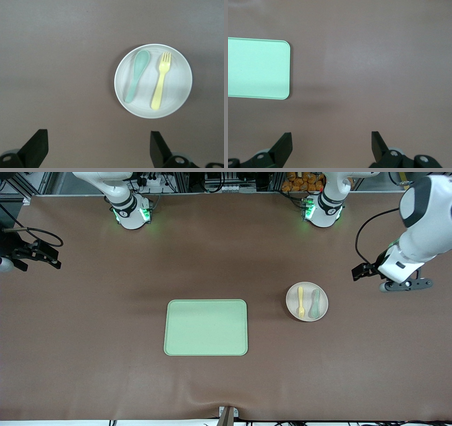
How much farther forward along the approach axis is the plate located at (153, 81) than the fingertips (centimeters)? Leave out the unit. 30.9
If the end effector should aim straight at the plate located at (153, 81), what in-plane move is needed (centimeters)? Leave out the unit. Count right and down as positive. [12.6, -1.7]
